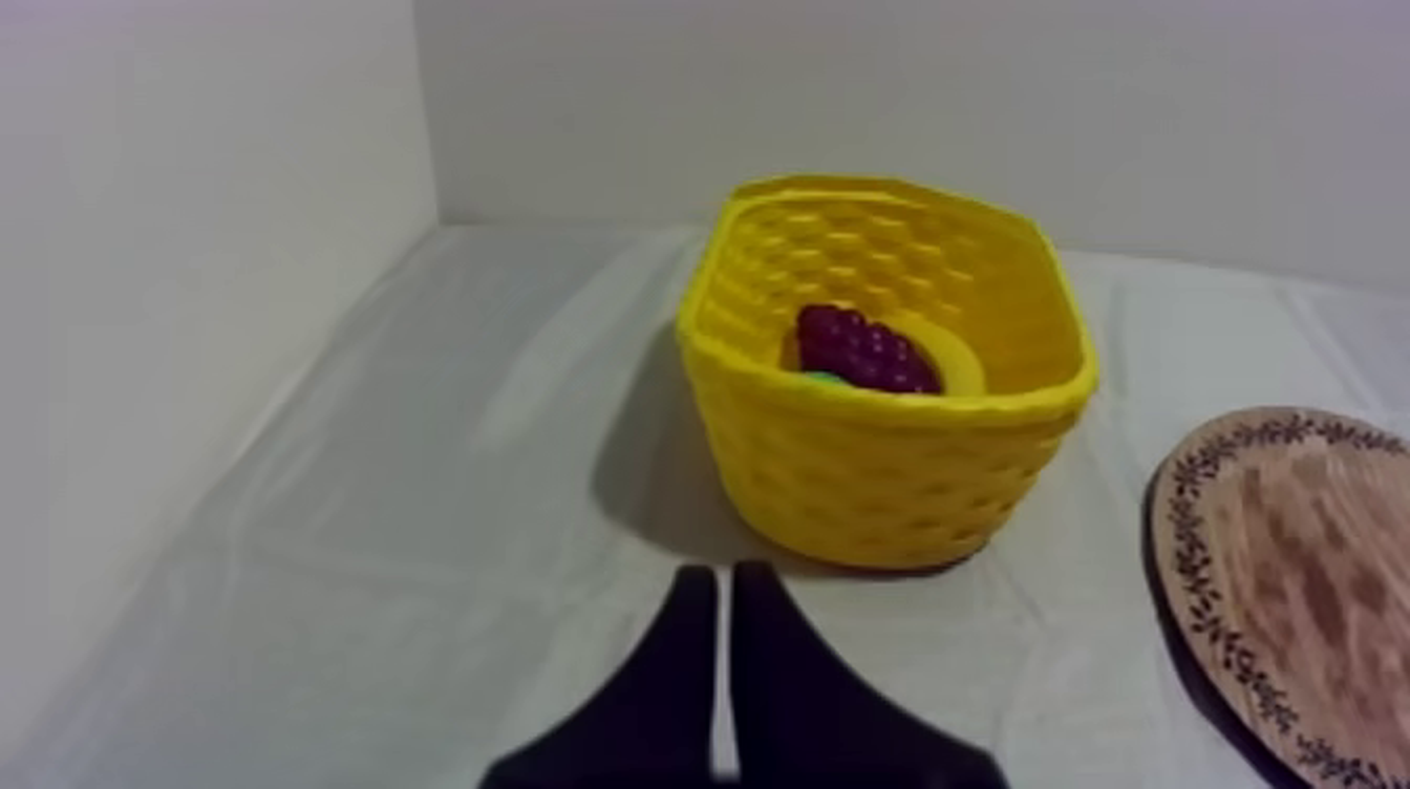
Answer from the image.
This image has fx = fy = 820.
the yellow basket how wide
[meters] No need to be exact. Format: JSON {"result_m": 0.17}
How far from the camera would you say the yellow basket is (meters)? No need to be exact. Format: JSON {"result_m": 0.31}
